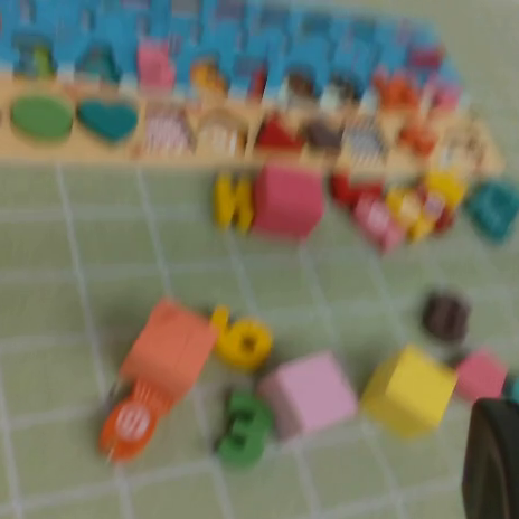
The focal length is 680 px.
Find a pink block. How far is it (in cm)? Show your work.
Pixel: (310, 396)
Edge pixels: (272, 409), (345, 379)
Apparent span = √((345 − 272)² + (409 − 379)²) = 79 px
Real span ≈ 4.2 cm
Depth = focal length × real span / apparent span = 680 × 4.2 / 79 = 36.2 cm
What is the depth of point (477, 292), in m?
0.478
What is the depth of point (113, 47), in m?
0.461
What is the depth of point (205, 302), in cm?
38.9
